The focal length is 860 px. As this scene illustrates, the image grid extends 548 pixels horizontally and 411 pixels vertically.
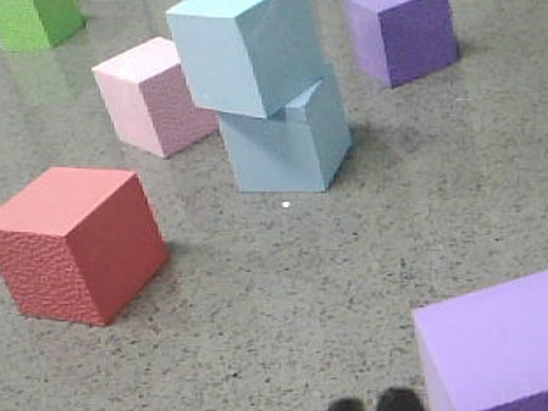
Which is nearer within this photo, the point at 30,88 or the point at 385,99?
the point at 385,99

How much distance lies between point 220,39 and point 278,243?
119mm

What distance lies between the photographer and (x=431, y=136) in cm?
56.7

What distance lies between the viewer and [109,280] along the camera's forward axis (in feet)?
1.554

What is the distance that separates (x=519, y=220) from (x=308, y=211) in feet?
0.423

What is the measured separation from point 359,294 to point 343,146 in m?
0.146

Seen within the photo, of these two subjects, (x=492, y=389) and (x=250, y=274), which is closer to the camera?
(x=492, y=389)

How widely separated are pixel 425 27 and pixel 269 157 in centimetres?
18.0

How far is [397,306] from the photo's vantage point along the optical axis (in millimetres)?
428

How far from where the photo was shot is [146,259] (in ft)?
1.638

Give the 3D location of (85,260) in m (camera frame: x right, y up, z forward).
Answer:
(-0.096, -0.029, 0.458)

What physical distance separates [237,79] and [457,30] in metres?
0.279

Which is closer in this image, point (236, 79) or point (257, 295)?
point (257, 295)

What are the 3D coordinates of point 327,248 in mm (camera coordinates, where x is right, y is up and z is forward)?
(30, -24, 486)

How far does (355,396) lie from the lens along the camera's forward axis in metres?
0.383

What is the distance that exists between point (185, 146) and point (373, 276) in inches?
9.14

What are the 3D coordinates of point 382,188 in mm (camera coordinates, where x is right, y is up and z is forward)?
(66, 10, 526)

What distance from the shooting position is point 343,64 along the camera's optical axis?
27.61 inches

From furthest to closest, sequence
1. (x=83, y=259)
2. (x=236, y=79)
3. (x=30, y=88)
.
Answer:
(x=30, y=88), (x=236, y=79), (x=83, y=259)

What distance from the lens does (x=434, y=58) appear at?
647mm

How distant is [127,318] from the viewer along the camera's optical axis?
1.560 ft

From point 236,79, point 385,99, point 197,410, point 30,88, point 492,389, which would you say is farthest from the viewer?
point 30,88

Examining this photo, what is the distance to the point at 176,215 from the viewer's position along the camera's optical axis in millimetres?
559
